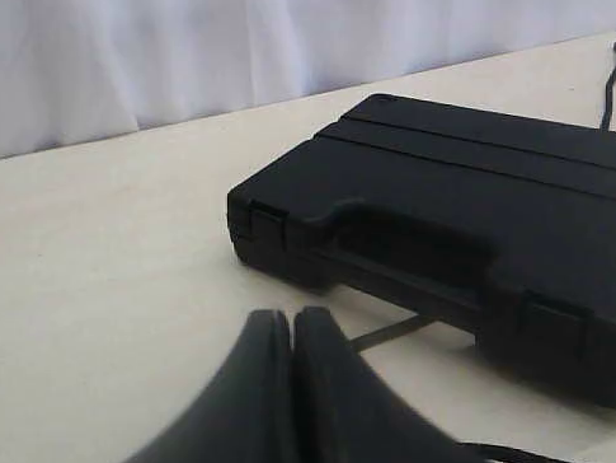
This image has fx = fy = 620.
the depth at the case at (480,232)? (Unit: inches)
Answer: 14.2 in
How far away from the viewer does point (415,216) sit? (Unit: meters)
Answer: 0.380 m
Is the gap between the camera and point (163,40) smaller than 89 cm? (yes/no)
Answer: yes
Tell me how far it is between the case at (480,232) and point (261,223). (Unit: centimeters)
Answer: 13.9 cm
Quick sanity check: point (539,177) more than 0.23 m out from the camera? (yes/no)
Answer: yes
